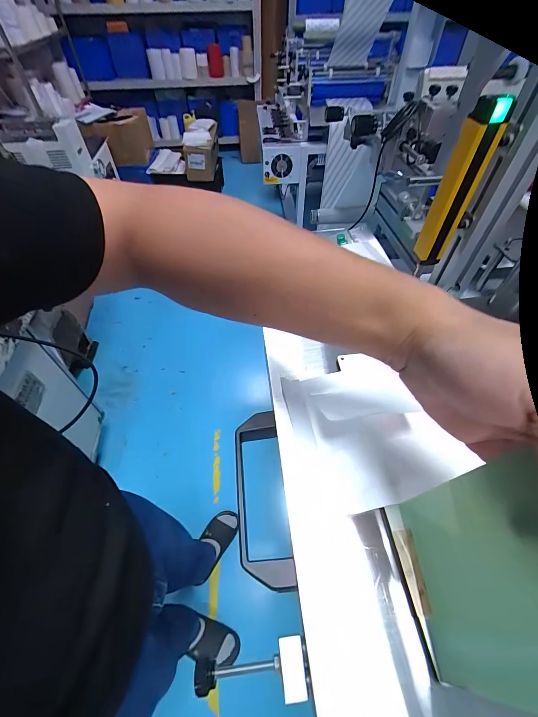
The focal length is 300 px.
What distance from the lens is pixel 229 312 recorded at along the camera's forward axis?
0.23 metres

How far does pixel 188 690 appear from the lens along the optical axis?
99.9 centimetres

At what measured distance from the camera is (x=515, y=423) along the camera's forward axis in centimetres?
11.8

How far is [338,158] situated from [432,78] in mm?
1128

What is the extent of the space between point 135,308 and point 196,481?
4.104 ft

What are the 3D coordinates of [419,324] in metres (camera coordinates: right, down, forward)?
(0.077, -0.018, 0.155)

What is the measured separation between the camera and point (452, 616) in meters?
0.16

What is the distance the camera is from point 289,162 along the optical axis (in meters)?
1.79

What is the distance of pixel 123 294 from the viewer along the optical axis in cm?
205.3

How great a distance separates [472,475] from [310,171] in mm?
2115

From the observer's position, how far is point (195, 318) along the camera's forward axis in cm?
184.4

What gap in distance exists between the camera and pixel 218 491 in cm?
131.6

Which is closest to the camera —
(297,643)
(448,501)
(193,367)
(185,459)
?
(448,501)

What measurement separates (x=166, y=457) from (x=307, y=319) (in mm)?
1422

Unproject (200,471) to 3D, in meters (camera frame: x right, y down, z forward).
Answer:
(-0.311, 0.514, 1.387)

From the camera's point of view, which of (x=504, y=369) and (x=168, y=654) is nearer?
(x=504, y=369)

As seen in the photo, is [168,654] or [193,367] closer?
[168,654]

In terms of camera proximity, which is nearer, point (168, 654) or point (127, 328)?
point (168, 654)

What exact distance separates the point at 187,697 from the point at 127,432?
1.00 m

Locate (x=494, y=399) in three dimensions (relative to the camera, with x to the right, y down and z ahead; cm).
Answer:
(8.6, 1.6, 11.7)

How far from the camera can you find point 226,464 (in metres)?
1.41

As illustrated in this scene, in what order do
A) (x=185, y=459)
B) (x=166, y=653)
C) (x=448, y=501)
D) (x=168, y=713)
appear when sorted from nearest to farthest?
(x=448, y=501)
(x=166, y=653)
(x=168, y=713)
(x=185, y=459)

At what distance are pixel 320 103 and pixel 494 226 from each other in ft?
6.58
